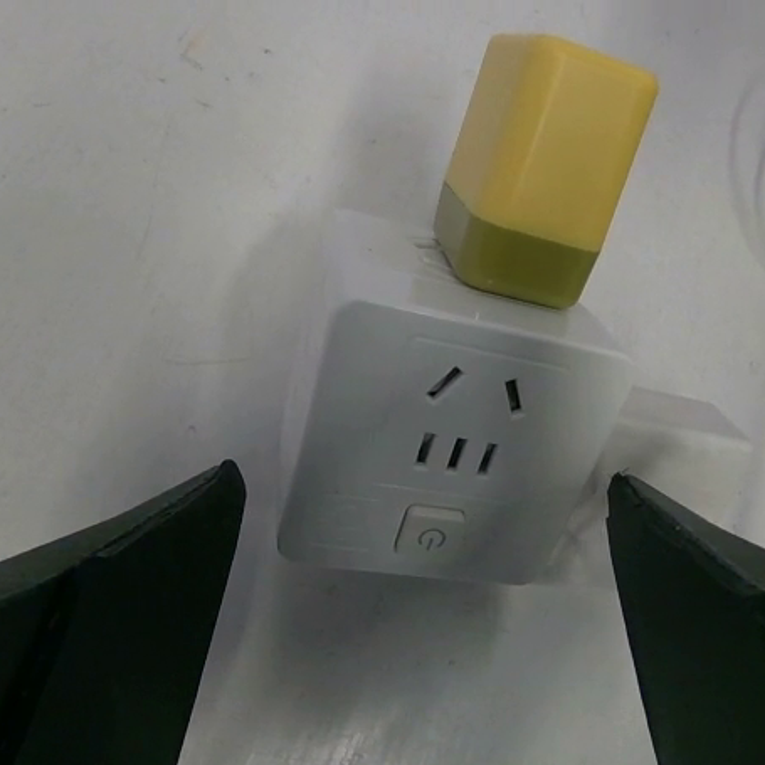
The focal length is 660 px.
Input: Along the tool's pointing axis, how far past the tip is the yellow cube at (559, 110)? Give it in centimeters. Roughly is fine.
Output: 3 centimeters.
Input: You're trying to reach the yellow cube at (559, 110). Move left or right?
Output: Right.
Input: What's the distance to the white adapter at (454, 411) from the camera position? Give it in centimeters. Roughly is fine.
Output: 12 centimeters.
